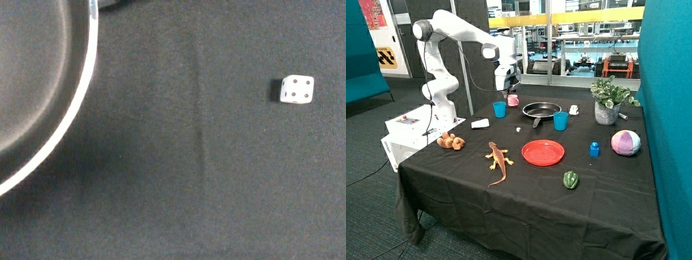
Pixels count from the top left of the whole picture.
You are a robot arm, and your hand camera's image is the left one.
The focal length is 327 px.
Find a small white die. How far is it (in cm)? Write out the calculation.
Pixel: (296, 88)
Endpoints: (296, 103), (298, 75)
Size in the image = sqrt((298 - 296)^2 + (103 - 75)^2) = 28 px
Real size ≈ 1.9 cm
Depth = focal length * real size / size in the image = 327 * 1.9 / 28 = 22.2 cm
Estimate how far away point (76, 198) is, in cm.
23.1
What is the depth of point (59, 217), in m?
0.231
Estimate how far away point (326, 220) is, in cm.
22.8
